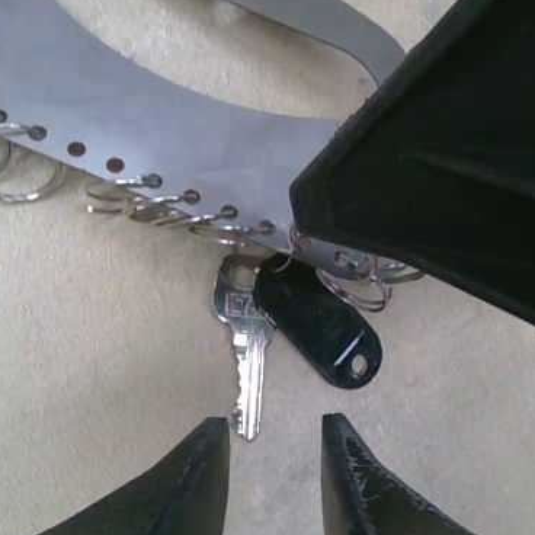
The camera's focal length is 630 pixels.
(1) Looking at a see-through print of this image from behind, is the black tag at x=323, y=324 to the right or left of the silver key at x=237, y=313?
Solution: Left.
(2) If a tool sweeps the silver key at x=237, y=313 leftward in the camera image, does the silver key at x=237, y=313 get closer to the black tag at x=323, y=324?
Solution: No.
